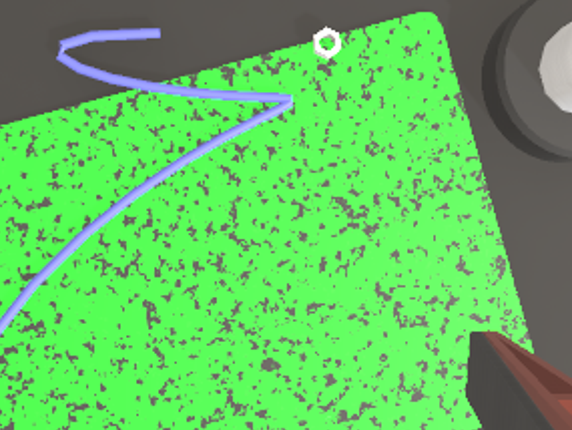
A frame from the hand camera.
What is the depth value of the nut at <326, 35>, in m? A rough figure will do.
0.34 metres
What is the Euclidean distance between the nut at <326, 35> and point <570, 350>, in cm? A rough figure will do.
21 centimetres
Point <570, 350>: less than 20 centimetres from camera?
No
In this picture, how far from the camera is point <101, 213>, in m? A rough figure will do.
0.33 metres
